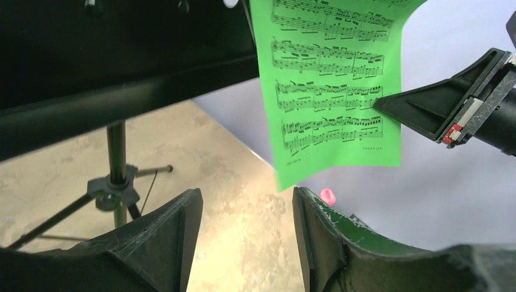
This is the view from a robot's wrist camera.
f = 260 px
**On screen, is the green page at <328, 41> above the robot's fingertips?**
Yes

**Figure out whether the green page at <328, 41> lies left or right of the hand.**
Right

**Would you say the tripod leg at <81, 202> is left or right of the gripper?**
Left

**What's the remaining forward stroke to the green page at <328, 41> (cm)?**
16.8 centimeters

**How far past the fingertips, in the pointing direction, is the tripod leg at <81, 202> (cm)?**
10.4 centimeters

